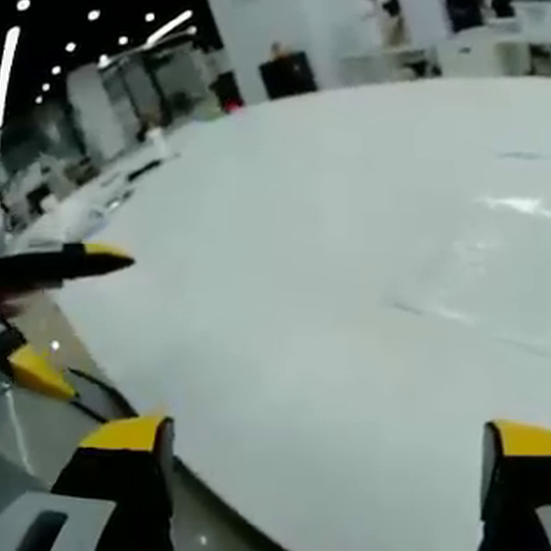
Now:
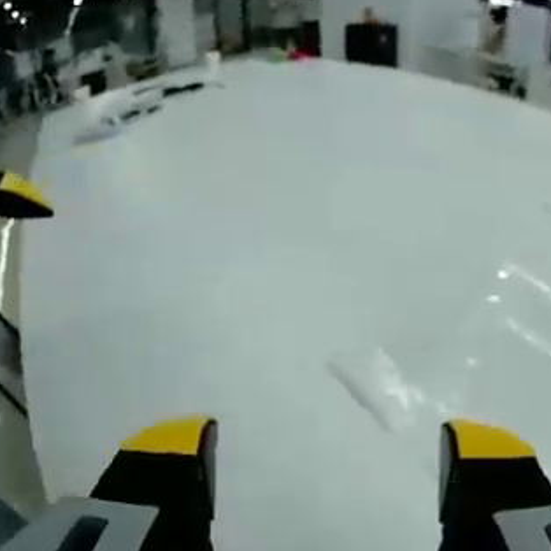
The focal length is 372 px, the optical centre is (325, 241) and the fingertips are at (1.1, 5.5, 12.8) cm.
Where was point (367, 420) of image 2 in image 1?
[423, 321]
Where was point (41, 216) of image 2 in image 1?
[124, 266]
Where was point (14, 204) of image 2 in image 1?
[101, 263]
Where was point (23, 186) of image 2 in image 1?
[108, 246]
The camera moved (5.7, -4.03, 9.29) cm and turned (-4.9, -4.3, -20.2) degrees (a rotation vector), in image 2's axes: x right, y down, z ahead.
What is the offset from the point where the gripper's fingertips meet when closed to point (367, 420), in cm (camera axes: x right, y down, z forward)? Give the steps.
Match in image 1: (423, 321)
Lens distortion: too large to triangulate
Depth by eye ≈ 21.0 cm
Right of the camera ≈ 2.6 cm
Down from the camera ≈ 11.0 cm
Offset = (right, down, depth) − fingertips = (2.6, 11.0, 21.0) − (1.1, 5.5, 12.8) = (1.5, 5.5, 8.2) cm
Between the fingers? no
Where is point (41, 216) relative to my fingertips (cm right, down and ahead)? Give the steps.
Match in image 1: (124, 266)
Lens distortion: too large to triangulate
Depth by eye ≈ 20.7 cm
Right of the camera ≈ -20.1 cm
Down from the camera ≈ -1.8 cm
Offset = (right, down, depth) − fingertips = (-20.1, -1.8, 20.7) − (1.1, 5.5, 12.8) = (-21.2, -7.3, 7.9) cm
Between the fingers? no
